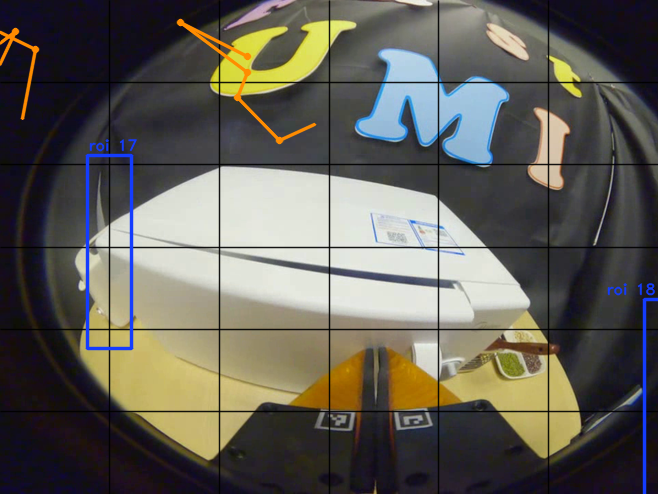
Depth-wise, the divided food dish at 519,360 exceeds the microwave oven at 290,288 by 167 millimetres.
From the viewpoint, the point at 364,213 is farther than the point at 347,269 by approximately 88 millimetres.
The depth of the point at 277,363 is 181 millimetres.
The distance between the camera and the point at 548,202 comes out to 389 millimetres.
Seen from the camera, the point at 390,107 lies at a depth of 365 millimetres.
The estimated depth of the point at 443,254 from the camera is 177 millimetres.
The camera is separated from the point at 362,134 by 407 millimetres.
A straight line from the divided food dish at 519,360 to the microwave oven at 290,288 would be 555 millimetres long.
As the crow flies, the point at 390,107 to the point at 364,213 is 333 millimetres.
